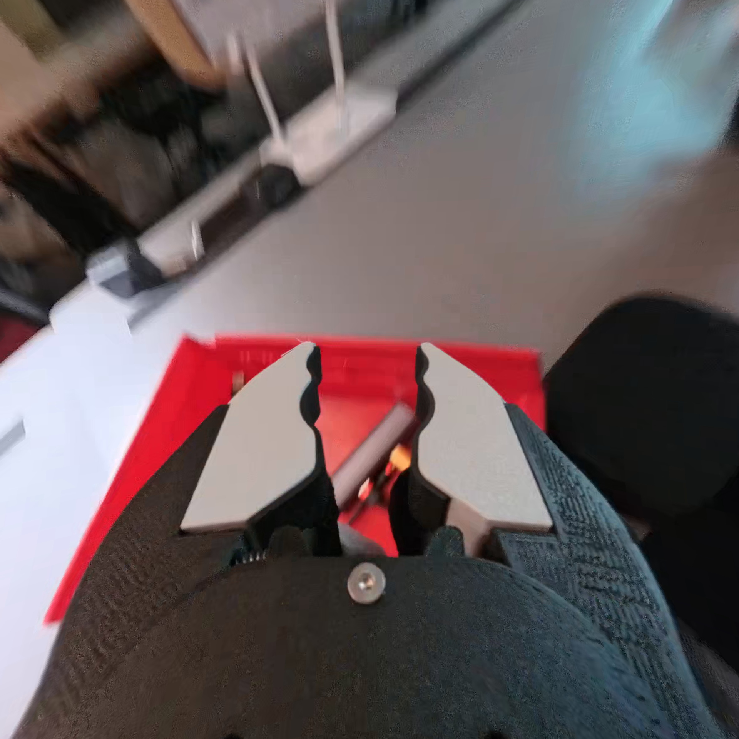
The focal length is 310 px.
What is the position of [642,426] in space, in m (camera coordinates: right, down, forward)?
(0.202, 0.042, 0.229)

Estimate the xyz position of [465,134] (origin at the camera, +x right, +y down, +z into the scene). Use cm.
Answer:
(14.0, -34.1, 45.0)

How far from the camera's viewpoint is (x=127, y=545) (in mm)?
58

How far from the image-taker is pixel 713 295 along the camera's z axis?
10.60 inches

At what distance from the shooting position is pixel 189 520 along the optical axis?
62 mm

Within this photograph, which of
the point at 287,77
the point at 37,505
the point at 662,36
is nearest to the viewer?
the point at 37,505

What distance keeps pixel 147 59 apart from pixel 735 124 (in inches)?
70.69

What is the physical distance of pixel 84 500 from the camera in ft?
1.177

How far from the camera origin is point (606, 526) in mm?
61

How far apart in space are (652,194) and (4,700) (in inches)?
31.98

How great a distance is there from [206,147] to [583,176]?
2.134 meters

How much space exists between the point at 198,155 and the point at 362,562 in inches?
95.37

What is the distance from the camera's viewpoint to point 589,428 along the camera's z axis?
0.237 meters

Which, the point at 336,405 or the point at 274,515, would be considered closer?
the point at 274,515

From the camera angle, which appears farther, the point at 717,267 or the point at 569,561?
the point at 717,267

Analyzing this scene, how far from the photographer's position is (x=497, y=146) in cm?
42.3

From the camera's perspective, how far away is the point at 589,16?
498 mm
